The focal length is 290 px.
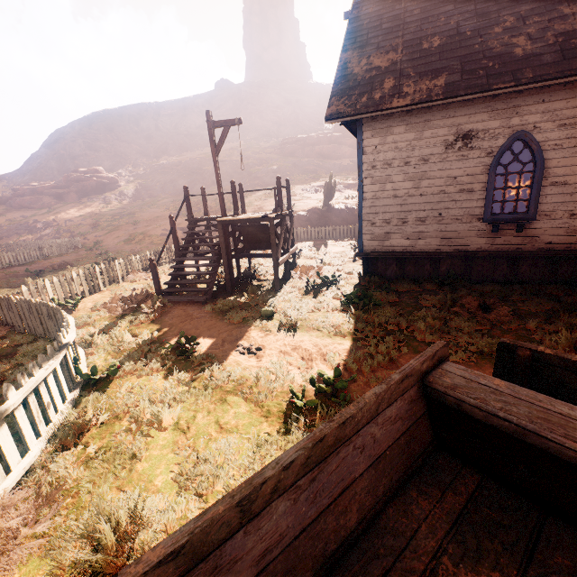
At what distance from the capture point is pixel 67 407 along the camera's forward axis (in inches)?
155

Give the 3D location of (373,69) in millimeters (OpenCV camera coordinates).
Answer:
(2593, -6655, 8781)

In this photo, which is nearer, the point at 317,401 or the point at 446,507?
the point at 446,507

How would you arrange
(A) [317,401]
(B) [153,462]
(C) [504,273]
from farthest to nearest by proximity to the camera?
(C) [504,273] → (A) [317,401] → (B) [153,462]

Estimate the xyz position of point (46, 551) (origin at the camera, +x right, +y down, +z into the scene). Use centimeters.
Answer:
(-199, 216, 237)

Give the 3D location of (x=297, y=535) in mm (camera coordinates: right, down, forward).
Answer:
(41, 1183, 1384)

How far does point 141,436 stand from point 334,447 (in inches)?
122

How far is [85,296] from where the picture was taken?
955 centimetres

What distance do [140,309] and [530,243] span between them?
1088cm

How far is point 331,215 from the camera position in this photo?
2264cm

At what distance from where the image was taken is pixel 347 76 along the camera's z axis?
9.06 m

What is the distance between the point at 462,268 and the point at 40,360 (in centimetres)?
1005

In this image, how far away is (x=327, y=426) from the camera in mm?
1507

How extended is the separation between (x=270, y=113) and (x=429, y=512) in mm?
74235

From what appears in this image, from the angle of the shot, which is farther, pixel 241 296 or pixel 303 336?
pixel 241 296

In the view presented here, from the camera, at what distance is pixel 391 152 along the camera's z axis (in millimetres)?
8422

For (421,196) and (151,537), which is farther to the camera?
(421,196)

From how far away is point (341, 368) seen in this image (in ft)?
16.0

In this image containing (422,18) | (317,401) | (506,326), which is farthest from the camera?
(422,18)

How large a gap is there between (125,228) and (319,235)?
21.9 m

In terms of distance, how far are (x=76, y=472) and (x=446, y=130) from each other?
1029cm

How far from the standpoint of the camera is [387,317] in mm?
6484

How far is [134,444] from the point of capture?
3541mm
